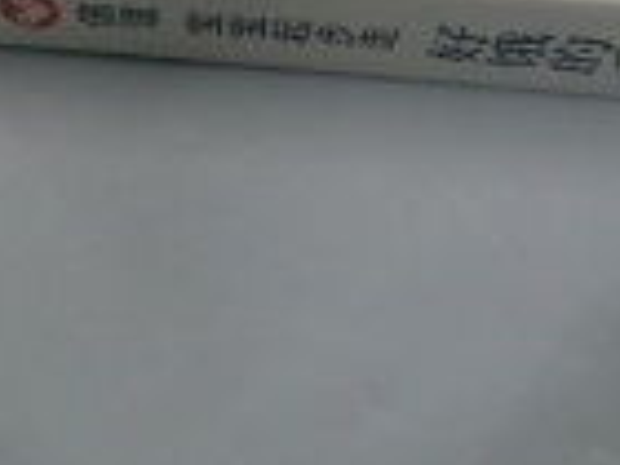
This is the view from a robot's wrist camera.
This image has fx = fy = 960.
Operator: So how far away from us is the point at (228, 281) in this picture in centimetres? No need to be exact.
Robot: 10
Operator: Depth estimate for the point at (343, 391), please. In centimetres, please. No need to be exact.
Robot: 10
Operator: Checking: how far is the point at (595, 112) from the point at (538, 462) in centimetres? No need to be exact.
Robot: 4
